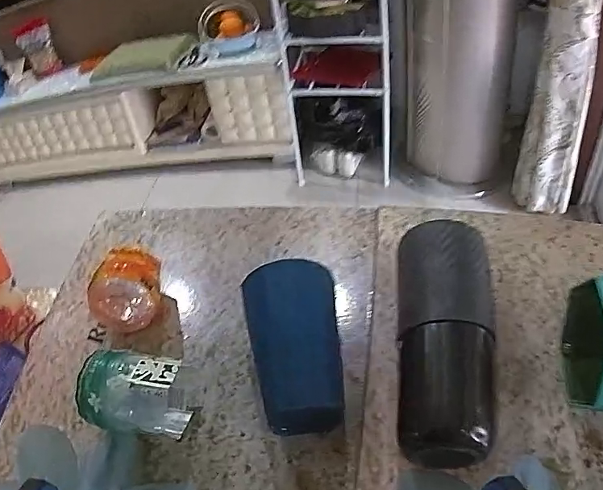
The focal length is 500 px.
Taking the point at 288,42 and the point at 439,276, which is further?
the point at 288,42

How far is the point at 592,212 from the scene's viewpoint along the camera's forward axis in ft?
5.220

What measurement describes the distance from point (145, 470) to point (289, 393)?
0.456 feet

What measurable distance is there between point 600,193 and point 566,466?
1.564m

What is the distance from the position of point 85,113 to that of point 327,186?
101.3 cm

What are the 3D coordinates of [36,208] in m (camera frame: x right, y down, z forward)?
(-1.161, -0.206, 1.977)

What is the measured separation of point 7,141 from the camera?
1944 mm

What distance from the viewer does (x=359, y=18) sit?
4.635 feet

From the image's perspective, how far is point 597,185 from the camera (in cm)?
155.5

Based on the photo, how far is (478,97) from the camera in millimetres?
1499

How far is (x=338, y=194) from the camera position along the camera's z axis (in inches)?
69.89

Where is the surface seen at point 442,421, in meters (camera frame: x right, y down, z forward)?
(0.092, 0.110, 0.293)

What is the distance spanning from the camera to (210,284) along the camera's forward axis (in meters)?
0.479

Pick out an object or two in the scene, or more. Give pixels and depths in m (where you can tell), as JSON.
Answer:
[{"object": "green printed clear cup", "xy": [130, 392]}, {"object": "black tumbler", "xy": [447, 356], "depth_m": 0.318}, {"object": "orange plastic cup", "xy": [124, 293], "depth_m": 0.419}, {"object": "dark blue cup", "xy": [293, 348], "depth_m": 0.341}]

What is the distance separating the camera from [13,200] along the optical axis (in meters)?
2.066

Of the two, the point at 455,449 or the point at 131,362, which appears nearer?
the point at 455,449

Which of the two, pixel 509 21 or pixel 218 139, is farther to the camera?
pixel 218 139

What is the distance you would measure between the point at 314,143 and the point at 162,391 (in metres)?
1.582
